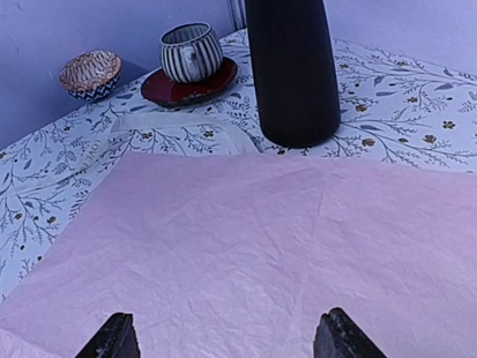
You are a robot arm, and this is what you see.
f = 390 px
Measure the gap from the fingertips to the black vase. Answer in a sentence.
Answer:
The gap between the jaw tips and the black vase is about 32.8cm.
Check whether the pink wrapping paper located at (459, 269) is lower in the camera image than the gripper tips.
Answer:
No.
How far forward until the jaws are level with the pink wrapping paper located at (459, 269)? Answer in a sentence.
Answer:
Only counting the approach direction, the pink wrapping paper is forward of the fingertip plane by 12.9cm.
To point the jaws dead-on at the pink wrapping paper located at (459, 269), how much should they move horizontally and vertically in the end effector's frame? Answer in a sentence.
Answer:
The sideways and vertical offset from the gripper's axis to the pink wrapping paper located at (459, 269) is 19.3cm right and 13.0cm down.
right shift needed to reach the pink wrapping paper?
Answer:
yes
